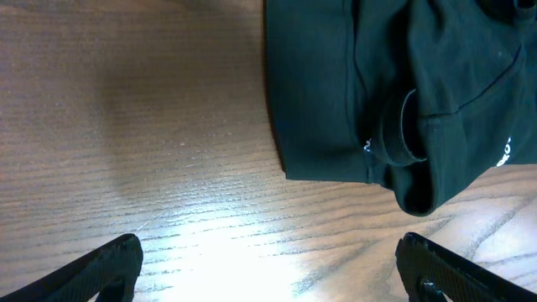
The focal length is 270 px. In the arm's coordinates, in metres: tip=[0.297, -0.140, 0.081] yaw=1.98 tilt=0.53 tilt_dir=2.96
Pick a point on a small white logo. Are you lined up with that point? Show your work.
Small white logo: at (508, 146)
Going straight down, the gripper lands at: (226, 198)
Gap right in the image ≈ 0.231 m
Gap up in the image ≈ 0.037 m
Image right, in the arm's axes = (cos(yaw), sin(yaw)) = (cos(1.98), sin(1.98)) = (-0.398, 0.917)
Image up, in the arm's axes = (-sin(yaw), cos(yaw)) = (-0.917, -0.398)
Move = gap right × image right + gap up × image up = 0.231 × (-0.398, 0.917) + 0.037 × (-0.917, -0.398) = (-0.126, 0.197) m
Target = tip + move = (0.297, -0.140) + (-0.126, 0.197) = (0.171, 0.057) m
Distance to move = √((-0.126)² + 0.197²) = 0.234 m
Lined up (within 0.02 m)? 0.234 ≥ 0.02, so no
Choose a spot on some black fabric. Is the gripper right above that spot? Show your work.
Black fabric: at (366, 130)
Going straight down, the gripper lands at: (226, 198)
Gap right in the image ≈ 0.101 m
Gap up in the image ≈ 0.048 m
Image right, in the arm's axes = (cos(yaw), sin(yaw)) = (cos(1.98), sin(1.98)) = (-0.398, 0.917)
Image up, in the arm's axes = (-sin(yaw), cos(yaw)) = (-0.917, -0.398)
Move = gap right × image right + gap up × image up = 0.101 × (-0.398, 0.917) + 0.048 × (-0.917, -0.398) = (-0.084, 0.074) m
Target = tip + move = (0.297, -0.140) + (-0.084, 0.074) = (0.213, -0.066) m
Distance to move = √((-0.084)² + 0.074²) = 0.112 m
Lined up (within 0.02 m)? 0.112 ≥ 0.02, so no
